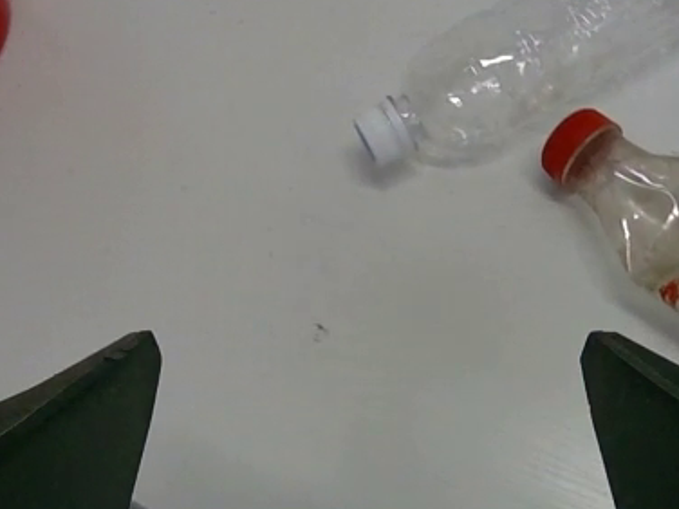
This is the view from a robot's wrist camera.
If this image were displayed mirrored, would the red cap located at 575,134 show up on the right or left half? left
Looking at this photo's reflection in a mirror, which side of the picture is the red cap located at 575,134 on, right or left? left
